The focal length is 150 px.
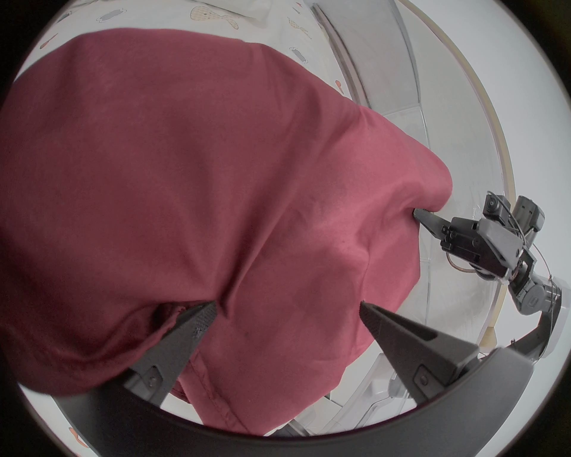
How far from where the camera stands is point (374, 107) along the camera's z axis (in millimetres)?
330
